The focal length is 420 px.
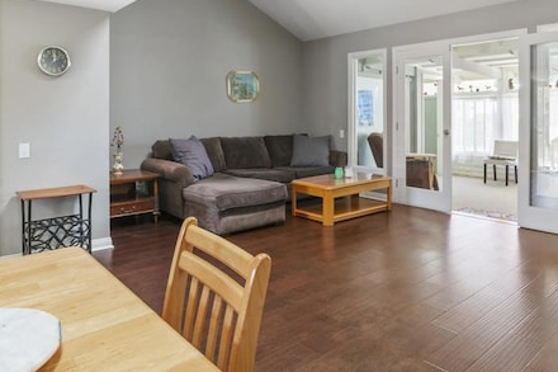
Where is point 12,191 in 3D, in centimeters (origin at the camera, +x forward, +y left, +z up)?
(345, 223, -4)

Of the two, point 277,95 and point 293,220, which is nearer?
point 293,220

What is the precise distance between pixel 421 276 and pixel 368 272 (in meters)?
0.40

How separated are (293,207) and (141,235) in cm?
184

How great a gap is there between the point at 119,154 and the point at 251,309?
4364mm

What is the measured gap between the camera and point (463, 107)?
381 inches

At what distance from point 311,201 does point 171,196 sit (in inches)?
81.4

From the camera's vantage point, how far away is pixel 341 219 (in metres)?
4.99

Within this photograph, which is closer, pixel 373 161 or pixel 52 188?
pixel 52 188

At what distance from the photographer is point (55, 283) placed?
50.2 inches

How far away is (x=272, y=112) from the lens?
6.86 metres

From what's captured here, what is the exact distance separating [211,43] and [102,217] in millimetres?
3172

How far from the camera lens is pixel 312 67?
23.1ft

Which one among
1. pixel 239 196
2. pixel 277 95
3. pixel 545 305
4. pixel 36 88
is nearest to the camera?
pixel 545 305

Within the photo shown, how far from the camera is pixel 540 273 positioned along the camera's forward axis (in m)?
3.40

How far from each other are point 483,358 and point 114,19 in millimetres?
5051

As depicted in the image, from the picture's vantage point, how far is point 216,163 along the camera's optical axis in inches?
228

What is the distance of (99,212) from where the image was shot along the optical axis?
12.9ft

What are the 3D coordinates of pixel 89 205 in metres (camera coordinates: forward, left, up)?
(3.70, 1.68, -0.16)

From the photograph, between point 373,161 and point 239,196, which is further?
point 373,161

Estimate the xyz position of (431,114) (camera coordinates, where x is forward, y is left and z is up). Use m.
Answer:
(5.72, -2.07, 0.98)

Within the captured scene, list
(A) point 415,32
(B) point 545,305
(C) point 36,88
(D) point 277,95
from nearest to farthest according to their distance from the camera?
(B) point 545,305 → (C) point 36,88 → (A) point 415,32 → (D) point 277,95

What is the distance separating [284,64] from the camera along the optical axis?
6.93 m
